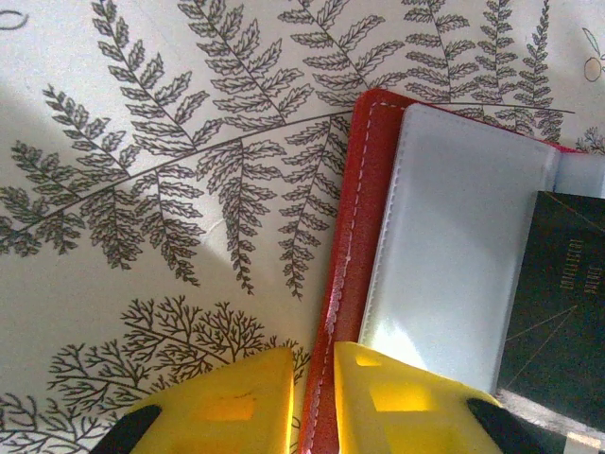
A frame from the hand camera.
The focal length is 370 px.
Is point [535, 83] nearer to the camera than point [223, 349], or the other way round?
point [223, 349]
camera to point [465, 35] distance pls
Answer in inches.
4
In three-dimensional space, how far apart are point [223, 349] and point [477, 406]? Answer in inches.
2
